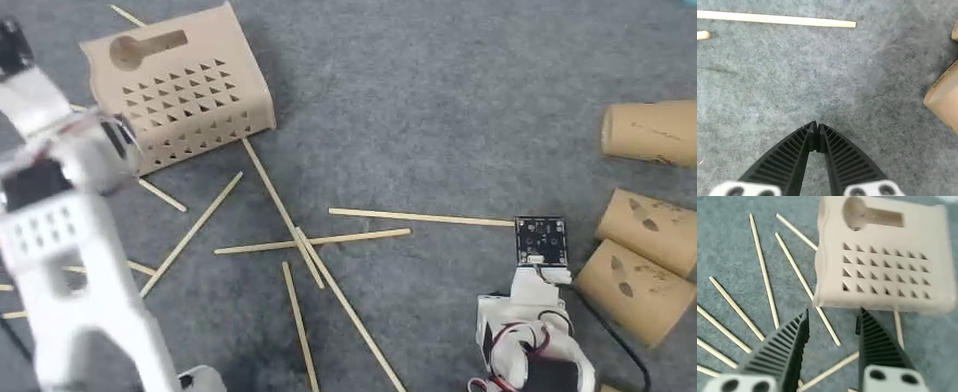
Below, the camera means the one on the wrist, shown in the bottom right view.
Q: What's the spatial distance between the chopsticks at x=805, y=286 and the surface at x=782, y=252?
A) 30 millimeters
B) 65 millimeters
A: B) 65 millimeters
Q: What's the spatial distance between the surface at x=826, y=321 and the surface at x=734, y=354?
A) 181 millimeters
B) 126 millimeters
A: B) 126 millimeters
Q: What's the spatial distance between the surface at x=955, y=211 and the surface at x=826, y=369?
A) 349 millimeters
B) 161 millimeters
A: A) 349 millimeters
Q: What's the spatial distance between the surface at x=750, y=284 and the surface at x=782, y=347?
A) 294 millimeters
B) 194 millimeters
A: B) 194 millimeters
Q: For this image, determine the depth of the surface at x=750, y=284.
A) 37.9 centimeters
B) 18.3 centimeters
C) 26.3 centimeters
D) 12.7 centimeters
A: C) 26.3 centimeters
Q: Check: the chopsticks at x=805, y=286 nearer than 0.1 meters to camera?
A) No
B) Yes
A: A) No
